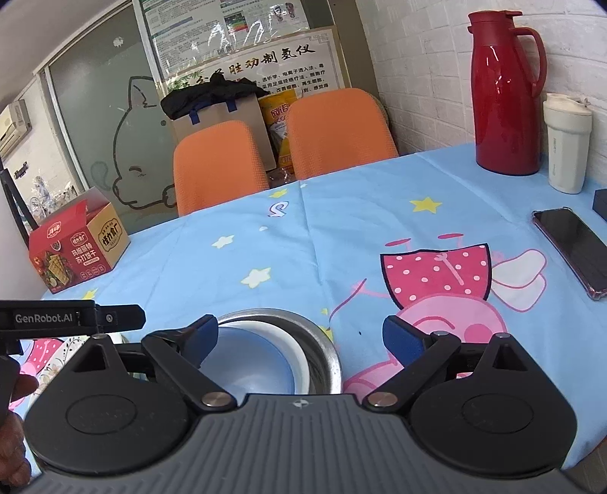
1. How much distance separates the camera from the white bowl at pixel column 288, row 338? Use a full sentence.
The white bowl at pixel column 288, row 338 sits 18.4 cm from the camera.
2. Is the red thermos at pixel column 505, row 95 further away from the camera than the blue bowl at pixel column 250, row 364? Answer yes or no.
Yes
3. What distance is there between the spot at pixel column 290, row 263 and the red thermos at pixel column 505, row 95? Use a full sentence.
The 3D distance between the spot at pixel column 290, row 263 and the red thermos at pixel column 505, row 95 comes to 43.5 cm.
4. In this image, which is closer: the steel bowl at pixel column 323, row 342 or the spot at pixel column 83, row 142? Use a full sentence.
When the steel bowl at pixel column 323, row 342 and the spot at pixel column 83, row 142 are compared by distance to the camera, the closer is the steel bowl at pixel column 323, row 342.
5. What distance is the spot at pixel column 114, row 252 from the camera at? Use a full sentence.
From where the picture was taken, the spot at pixel column 114, row 252 is about 49.5 cm away.
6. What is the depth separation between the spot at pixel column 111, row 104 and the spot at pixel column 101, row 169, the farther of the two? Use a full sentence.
The range offset of the spot at pixel column 101, row 169 beyond the spot at pixel column 111, row 104 is 19.8 cm.
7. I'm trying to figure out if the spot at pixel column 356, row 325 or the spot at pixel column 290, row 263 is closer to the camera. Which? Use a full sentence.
In this photo, of the spot at pixel column 356, row 325 and the spot at pixel column 290, row 263, the one closer to the camera is the spot at pixel column 356, row 325.
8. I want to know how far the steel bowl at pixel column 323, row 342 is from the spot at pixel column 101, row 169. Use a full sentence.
The steel bowl at pixel column 323, row 342 and the spot at pixel column 101, row 169 are 184.8 cm apart.
